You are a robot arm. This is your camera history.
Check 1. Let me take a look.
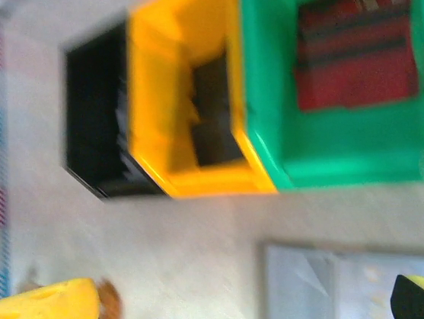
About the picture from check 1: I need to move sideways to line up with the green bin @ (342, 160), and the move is 7.1cm right.
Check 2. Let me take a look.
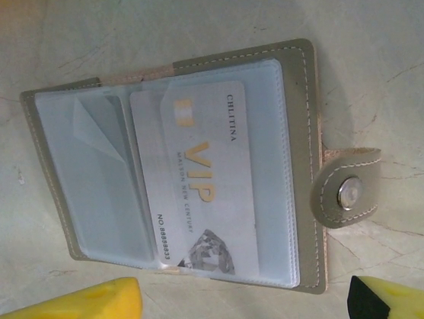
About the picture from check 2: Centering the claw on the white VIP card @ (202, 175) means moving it 1.8cm left and 1.7cm up.
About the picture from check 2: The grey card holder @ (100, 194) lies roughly 10.3cm from the fingertips.
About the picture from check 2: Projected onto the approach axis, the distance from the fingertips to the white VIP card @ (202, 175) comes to 4.9cm.
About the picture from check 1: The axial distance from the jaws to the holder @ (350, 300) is 10.2cm.
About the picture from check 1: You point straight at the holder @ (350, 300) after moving 8.5cm right and 11.7cm down.
